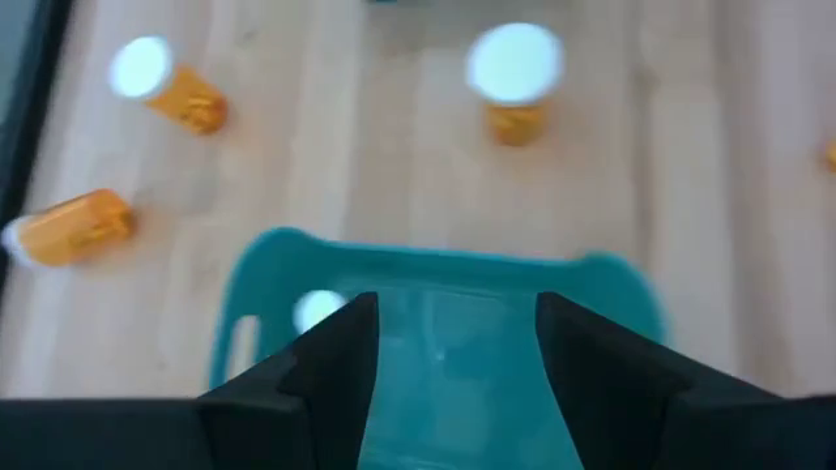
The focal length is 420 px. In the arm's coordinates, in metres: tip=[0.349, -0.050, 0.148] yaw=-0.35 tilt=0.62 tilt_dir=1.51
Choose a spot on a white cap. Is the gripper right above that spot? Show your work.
White cap: at (515, 59)
Where the gripper would land: (489, 330)
Offset right in the picture ≈ 0.022 m
Offset up in the picture ≈ 0.133 m
Picture right, in the arm's axes = (cos(yaw), sin(yaw)) = (cos(-0.35), sin(-0.35)) = (0.939, -0.343)
Picture up, in the arm's axes = (-sin(yaw), cos(yaw)) = (0.343, 0.939)
Move = offset right × picture right + offset up × picture up = 0.022 × (0.939, -0.343) + 0.133 × (0.343, 0.939) = (0.066, 0.117) m
Goal = tip + move = (0.349, -0.050) + (0.066, 0.117) = (0.415, 0.067) m
Length of the move = √(0.066² + 0.117²) = 0.134 m
Lined up (within 0.02 m)? 0.134 ≥ 0.02, so no
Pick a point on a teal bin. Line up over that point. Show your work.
Teal bin: at (465, 411)
Where the gripper would land: (489, 330)
Offset right in the picture ≈ -0.016 m
Offset up in the picture ≈ -0.047 m
Picture right, in the arm's axes = (cos(yaw), sin(yaw)) = (cos(-0.35), sin(-0.35)) = (0.939, -0.343)
Picture up, in the arm's axes = (-sin(yaw), cos(yaw)) = (0.343, 0.939)
Move = offset right × picture right + offset up × picture up = -0.016 × (0.939, -0.343) + (-0.047) × (0.343, 0.939) = (-0.031, -0.039) m
Goal = tip + move = (0.349, -0.050) + (-0.031, -0.039) = (0.318, -0.089) m
Length of the move = √((-0.031)² + (-0.039)²) = 0.050 m
Lined up already (within 0.02 m)? 0.050 ≥ 0.02, so no
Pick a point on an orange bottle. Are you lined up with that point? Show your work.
Orange bottle: at (56, 236)
Where the gripper would land: (489, 330)
Offset right in the picture ≈ -0.306 m
Offset up in the picture ≈ 0.066 m
Picture right, in the arm's axes = (cos(yaw), sin(yaw)) = (cos(-0.35), sin(-0.35)) = (0.939, -0.343)
Picture up, in the arm's axes = (-sin(yaw), cos(yaw)) = (0.343, 0.939)
Move = offset right × picture right + offset up × picture up = -0.306 × (0.939, -0.343) + 0.066 × (0.343, 0.939) = (-0.265, 0.167) m
Goal = tip + move = (0.349, -0.050) + (-0.265, 0.167) = (0.084, 0.117) m
Length of the move = √((-0.265)² + 0.167²) = 0.313 m
Lined up (within 0.02 m)? 0.313 ≥ 0.02, so no
